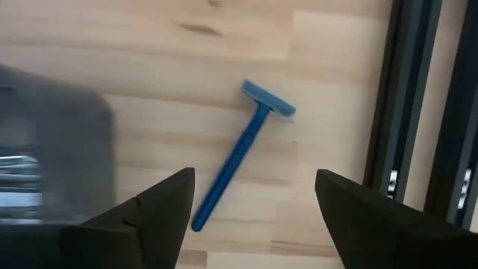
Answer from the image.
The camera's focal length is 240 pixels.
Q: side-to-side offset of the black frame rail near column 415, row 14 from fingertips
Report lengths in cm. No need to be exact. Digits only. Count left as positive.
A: -11
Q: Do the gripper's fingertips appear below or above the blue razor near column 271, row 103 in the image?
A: Below.
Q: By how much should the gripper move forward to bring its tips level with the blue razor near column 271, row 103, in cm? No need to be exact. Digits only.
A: 7
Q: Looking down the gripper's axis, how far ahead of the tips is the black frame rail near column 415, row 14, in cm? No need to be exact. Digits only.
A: 9
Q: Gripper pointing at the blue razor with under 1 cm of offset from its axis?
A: No.
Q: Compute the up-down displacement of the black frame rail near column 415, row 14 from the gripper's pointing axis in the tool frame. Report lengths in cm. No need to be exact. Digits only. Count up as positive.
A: 8
